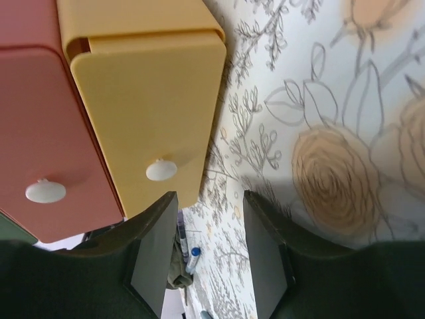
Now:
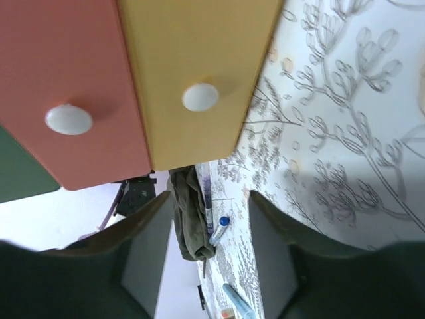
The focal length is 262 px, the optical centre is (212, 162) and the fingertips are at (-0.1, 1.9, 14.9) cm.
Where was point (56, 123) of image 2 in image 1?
[35, 196]
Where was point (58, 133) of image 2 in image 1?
[37, 203]
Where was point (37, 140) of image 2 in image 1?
[18, 210]
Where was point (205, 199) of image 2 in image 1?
[179, 230]
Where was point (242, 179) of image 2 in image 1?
[205, 215]
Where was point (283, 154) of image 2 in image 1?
[229, 200]
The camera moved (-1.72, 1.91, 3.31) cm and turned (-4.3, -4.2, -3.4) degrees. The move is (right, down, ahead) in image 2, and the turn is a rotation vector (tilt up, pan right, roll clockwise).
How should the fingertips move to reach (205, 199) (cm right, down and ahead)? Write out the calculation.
Same point in image 1: (179, 230)
Lens distortion: small
Without the rotation = (179, 230) rotated by (4.3, 4.2, 3.4) degrees = (195, 208)
Shift in x = 195 - 205 = -10 px
Pixels from centre = 195 - 212 = -17 px
Depth = (focal length * move right - pixels from centre * move ahead) / shift = (262 * (-1.72) - (-17) * 3.31) / (-10) = (-450.64 - (-56.27)) / (-10) = -394.37 / (-10) = 39.4 cm
Right of the camera = (x - centre x) * depth / focal length = (205 - 212) * 39.4 / 262 = -1.1 cm
Down from the camera = (y - centre y) * depth / focal length = (199 - 162) * 39.4 / 262 = 5.6 cm
From the fingertips = (right, down, depth) - fingertips = (-1.1, 5.6, 39.4) - (-0.1, 1.9, 14.9) = (-1.0, 3.7, 24.5) cm
Between the fingers? no
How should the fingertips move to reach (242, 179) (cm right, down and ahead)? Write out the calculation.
Same point in image 1: (205, 215)
Lens distortion: small
Without the rotation = (205, 215) rotated by (4.3, 4.2, 3.4) degrees = (222, 195)
Shift in x = 222 - 242 = -20 px
Pixels from centre = 222 - 212 = 10 px
Depth = (focal length * move right - pixels from centre * move ahead) / shift = (262 * (-1.72) - 10 * 3.31) / (-20) = (-450.64 - 33.1) / (-20) = -483.74 / (-20) = 24.2 cm
Right of the camera = (x - centre x) * depth / focal length = (242 - 212) * 24.2 / 262 = 2.8 cm
Down from the camera = (y - centre y) * depth / focal length = (179 - 162) * 24.2 / 262 = 1.6 cm
From the fingertips = (right, down, depth) - fingertips = (2.8, 1.6, 24.2) - (-0.1, 1.9, 14.9) = (2.9, -0.3, 9.3) cm
Between the fingers? no
